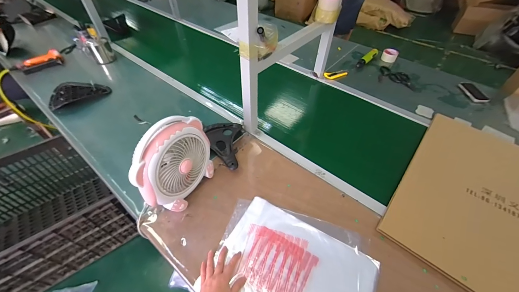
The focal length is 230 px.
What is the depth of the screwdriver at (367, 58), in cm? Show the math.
Edge pixels: (356, 66), (377, 49)
Actual size across the line of sight: about 15.8 cm
Apparent size = sqrt((377 - 356)^2 + (66 - 49)^2) = 27 px
Distance = focal length * actual size / apparent size = 230 * 15.8 / 27 = 134.6 cm
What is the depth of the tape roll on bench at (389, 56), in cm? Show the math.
Edge pixels: (382, 52), (396, 58)
Actual size across the line of sight: about 8.7 cm
Apparent size = sqrt((396 - 382)^2 + (58 - 52)^2) = 15 px
Distance = focal length * actual size / apparent size = 230 * 8.7 / 15 = 133.4 cm
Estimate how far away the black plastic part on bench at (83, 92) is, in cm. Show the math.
Edge pixels: (48, 107), (111, 88)
Actual size across the line of sight: about 31.6 cm
Apparent size = sqrt((111 - 48)^2 + (107 - 88)^2) = 66 px
Distance = focal length * actual size / apparent size = 230 * 31.6 / 66 = 110.1 cm
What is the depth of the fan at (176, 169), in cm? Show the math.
Edge pixels: (175, 115), (176, 212)
Actual size across the line of sight: about 28.5 cm
Apparent size = sqrt((176 - 175)^2 + (212 - 115)^2) = 97 px
Distance = focal length * actual size / apparent size = 230 * 28.5 / 97 = 67.6 cm
